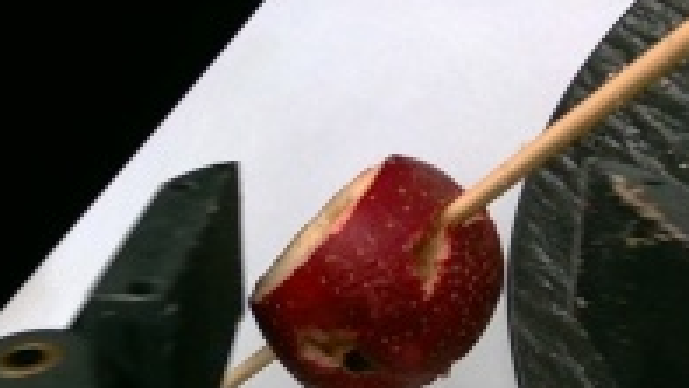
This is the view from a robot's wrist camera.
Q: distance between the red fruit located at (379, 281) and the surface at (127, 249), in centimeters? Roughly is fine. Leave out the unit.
3
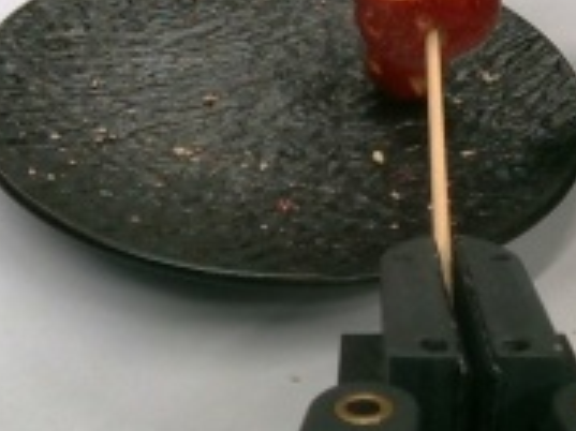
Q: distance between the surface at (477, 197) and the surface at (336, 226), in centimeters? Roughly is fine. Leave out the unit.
5
